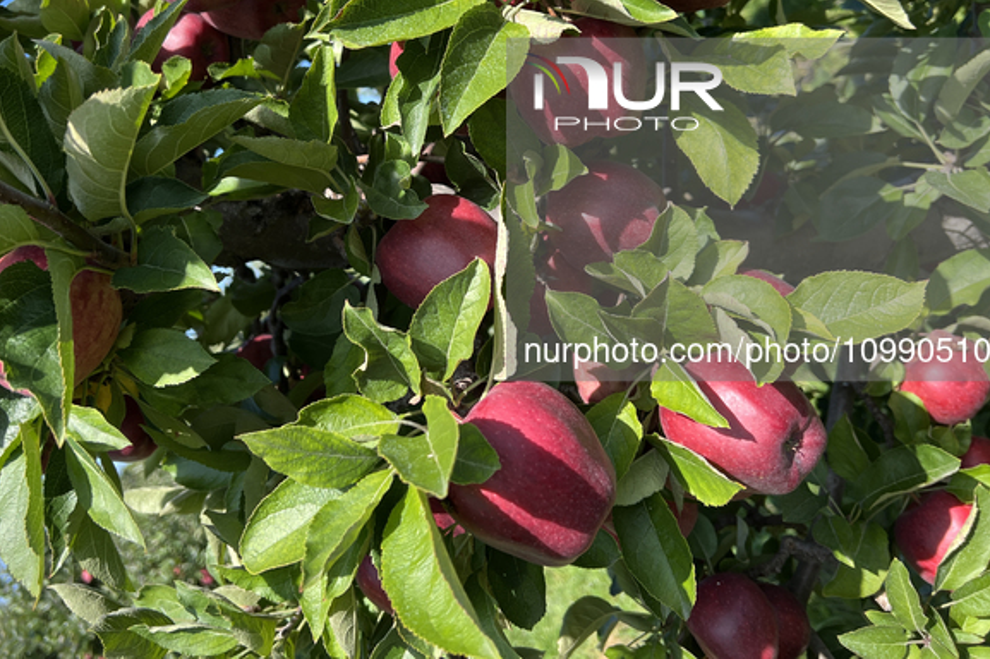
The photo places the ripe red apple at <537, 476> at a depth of 46.7 cm.
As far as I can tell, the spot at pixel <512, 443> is 47.4 cm from the camera.
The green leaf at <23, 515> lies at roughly 50.9 cm from the camera.
